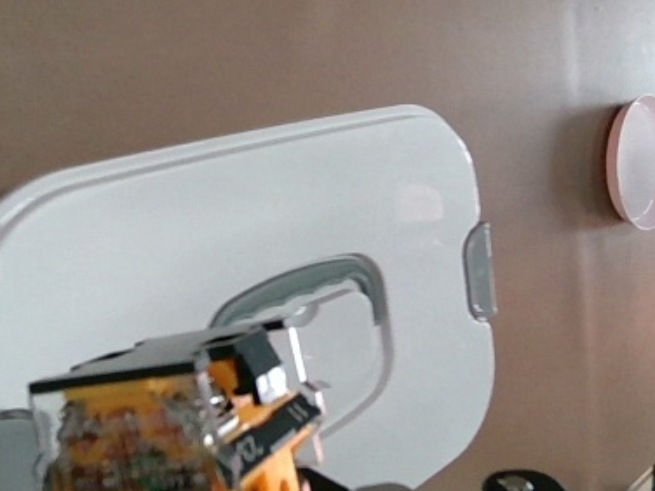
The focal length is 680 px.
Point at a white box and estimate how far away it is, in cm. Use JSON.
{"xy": [202, 230], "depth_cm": 32.3}
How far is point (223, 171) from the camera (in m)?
0.328
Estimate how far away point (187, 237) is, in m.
0.318
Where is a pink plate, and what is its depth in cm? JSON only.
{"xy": [641, 161], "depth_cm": 92.2}
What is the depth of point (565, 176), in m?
0.806
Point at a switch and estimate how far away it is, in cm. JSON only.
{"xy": [157, 451], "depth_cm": 10.3}
